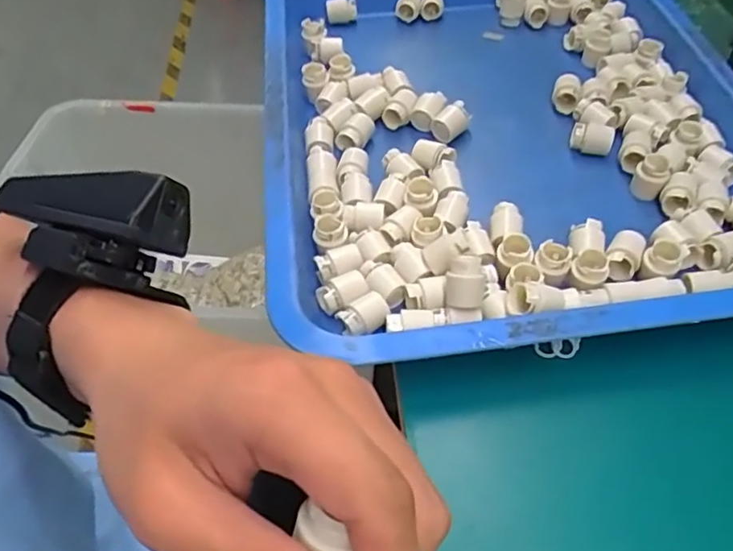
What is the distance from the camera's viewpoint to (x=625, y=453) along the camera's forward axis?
0.351 meters

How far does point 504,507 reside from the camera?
372 millimetres

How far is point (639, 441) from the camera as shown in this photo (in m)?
0.347

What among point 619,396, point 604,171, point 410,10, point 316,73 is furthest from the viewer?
point 410,10

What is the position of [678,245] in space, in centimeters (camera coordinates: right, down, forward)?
(18.2, -1.8, 34.5)

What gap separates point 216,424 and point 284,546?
0.037 m

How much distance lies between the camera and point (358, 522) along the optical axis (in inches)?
5.80

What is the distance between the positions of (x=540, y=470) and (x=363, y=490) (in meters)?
0.247

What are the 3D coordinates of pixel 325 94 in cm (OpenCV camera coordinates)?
(-3.1, -14.1, 49.3)

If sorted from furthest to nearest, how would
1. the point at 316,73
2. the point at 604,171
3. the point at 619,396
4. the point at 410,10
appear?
the point at 410,10, the point at 316,73, the point at 604,171, the point at 619,396

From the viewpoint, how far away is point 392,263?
0.366 meters

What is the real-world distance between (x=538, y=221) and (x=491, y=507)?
204 mm

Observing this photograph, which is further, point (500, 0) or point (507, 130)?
point (500, 0)

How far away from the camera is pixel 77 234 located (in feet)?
0.758

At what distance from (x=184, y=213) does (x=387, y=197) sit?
17.7 cm

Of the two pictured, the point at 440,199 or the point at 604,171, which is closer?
the point at 440,199

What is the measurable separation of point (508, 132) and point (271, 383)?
0.350 metres

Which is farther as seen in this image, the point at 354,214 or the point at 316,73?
the point at 316,73

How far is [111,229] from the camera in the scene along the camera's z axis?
0.746ft

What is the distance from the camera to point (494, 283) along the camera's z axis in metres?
0.342

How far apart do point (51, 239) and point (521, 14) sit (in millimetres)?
474

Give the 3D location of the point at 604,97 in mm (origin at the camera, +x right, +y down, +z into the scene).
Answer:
(177, -132, 450)

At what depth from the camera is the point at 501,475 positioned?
36.4 cm
